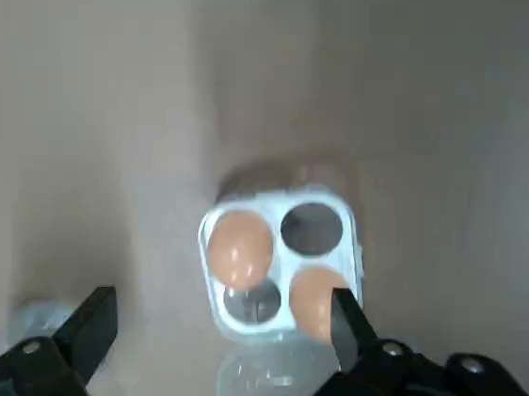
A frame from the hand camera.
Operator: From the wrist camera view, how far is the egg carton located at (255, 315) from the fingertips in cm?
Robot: 11.7
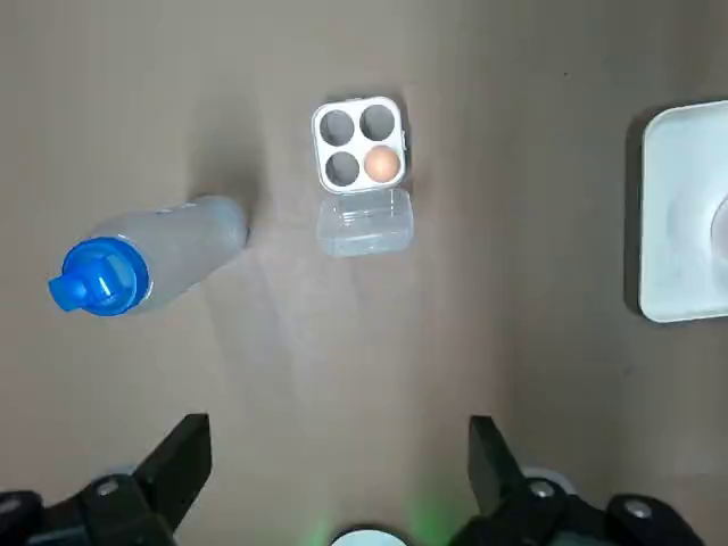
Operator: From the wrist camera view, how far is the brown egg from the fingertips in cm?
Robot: 38.2
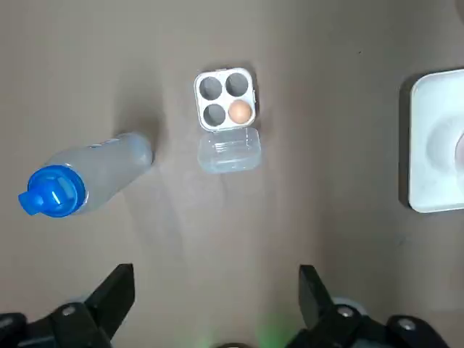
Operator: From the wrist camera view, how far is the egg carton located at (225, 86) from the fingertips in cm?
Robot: 39.8
